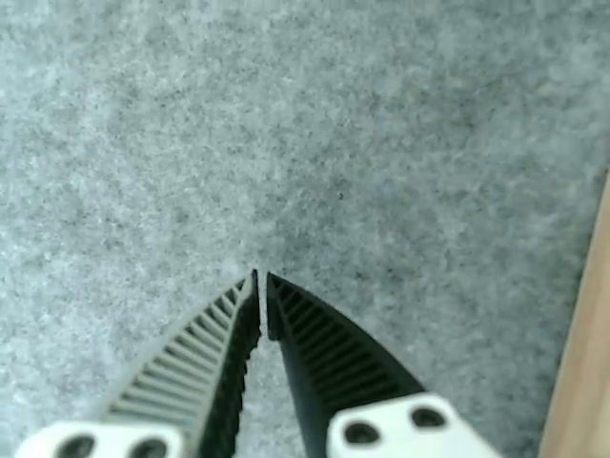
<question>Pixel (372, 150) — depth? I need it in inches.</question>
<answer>5.5 in</answer>
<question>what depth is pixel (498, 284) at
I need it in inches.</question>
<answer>5.6 in</answer>
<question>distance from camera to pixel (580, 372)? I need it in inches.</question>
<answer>5.4 in</answer>
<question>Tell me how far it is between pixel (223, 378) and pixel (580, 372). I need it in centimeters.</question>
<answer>11.7 cm</answer>
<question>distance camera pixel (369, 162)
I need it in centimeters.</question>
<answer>14.1 cm</answer>
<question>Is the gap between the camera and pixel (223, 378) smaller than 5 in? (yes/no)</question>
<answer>yes</answer>
